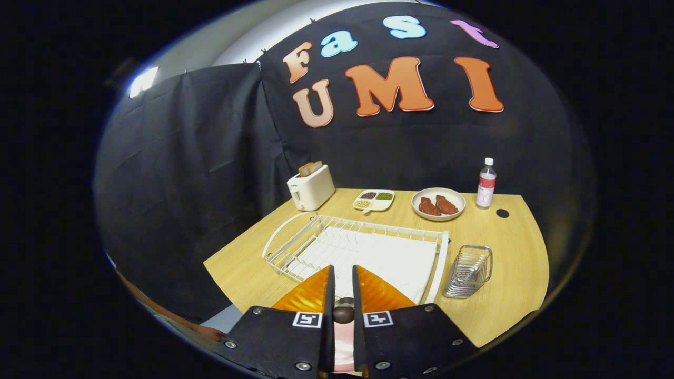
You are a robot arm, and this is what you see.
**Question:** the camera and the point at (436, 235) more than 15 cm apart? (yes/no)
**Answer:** Yes.

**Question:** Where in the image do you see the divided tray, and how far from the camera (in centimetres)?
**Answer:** (373, 200), 68.2 cm

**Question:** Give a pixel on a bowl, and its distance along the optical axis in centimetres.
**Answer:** (437, 203), 54.5 cm

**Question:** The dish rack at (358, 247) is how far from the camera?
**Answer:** 45.7 cm.

